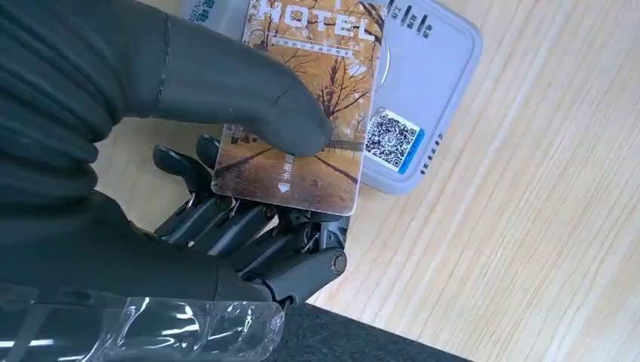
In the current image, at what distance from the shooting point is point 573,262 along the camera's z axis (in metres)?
0.210

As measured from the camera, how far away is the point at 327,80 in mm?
119

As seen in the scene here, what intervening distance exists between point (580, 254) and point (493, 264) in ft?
0.209

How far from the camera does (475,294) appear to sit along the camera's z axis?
0.201m

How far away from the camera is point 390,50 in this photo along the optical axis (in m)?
0.145

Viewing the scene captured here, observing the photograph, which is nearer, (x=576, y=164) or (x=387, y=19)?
(x=387, y=19)

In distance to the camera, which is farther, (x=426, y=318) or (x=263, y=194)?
(x=426, y=318)

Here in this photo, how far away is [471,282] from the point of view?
0.199 metres

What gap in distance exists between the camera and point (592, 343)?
8.98 inches

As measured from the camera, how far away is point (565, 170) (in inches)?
7.61

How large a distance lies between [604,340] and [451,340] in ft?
0.398

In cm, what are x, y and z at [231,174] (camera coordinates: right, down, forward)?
(-3.3, -0.3, 12.0)

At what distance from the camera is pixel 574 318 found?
0.722 feet

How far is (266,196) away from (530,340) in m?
0.215

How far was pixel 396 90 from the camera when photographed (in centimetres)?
14.8

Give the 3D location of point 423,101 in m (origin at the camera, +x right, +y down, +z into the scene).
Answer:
(0.048, -0.038, 0.150)

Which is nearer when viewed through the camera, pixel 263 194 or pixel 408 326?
pixel 263 194

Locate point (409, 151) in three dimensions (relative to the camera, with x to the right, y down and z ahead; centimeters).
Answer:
(4.1, -1.5, 15.2)

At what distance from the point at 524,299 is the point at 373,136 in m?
0.157

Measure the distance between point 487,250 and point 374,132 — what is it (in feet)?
0.362
